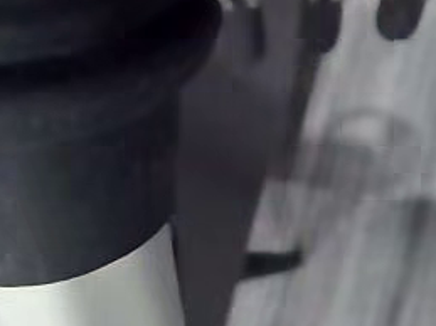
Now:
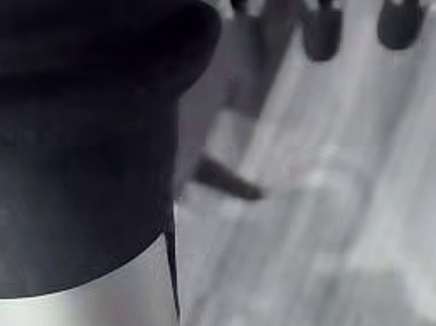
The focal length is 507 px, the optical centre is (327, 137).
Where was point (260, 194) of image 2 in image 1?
[300, 259]
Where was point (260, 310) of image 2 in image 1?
out of view
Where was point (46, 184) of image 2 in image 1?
on the gripper
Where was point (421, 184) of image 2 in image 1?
out of view
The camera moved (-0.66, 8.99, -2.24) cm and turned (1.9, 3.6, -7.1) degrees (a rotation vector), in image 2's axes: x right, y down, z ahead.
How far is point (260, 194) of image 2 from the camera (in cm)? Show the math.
Same point in image 1: (300, 259)
Lens distortion: small
Corrected for the turn = (300, 259) rotated by (-1.9, -3.6, 7.1) degrees = (251, 271)
Shift in y = 271 - 194 = 77 px
Pixels from centre = 271 - 137 = 134 px
Depth = (focal length × move down - pixels from centre × move ahead) / shift = (507 × 8.99 - 134 × (-2.24)) / 77 = (4557.93 - (-300.16)) / 77 = 4858.09 / 77 = 63.1 cm
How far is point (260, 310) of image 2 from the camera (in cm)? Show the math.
Same point in image 1: out of view, so can't triangulate
Estimated depth ≈ 59.1 cm
